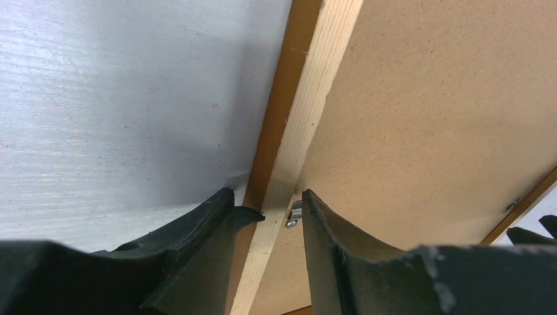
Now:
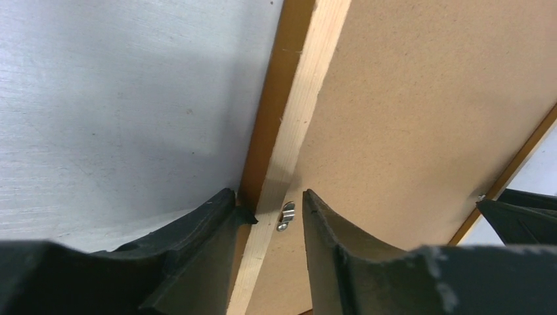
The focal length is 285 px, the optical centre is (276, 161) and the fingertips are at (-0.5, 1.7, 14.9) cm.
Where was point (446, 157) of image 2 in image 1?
[476, 160]
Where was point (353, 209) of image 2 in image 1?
[368, 209]
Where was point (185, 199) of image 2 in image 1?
[211, 188]
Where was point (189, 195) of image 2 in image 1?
[215, 184]
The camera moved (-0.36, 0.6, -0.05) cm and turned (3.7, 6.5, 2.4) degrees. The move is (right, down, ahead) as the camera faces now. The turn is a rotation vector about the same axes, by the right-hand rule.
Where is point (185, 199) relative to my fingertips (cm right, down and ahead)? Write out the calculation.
Same point in image 1: (211, 188)
Lens distortion: small, but the parallax is too slight for a reliable depth
Depth ≈ 13.4 cm
Right of the camera = (x - centre x) · depth / focal length = (185 - 276) · 13.4 / 285 = -4.3 cm
Down from the camera = (y - centre y) · depth / focal length = (199 - 161) · 13.4 / 285 = 1.8 cm
Offset = (right, down, depth) - fingertips = (-4.3, 1.8, 13.4) - (-0.5, 1.7, 14.9) = (-3.8, 0.1, -1.5) cm
Between the fingers? maybe
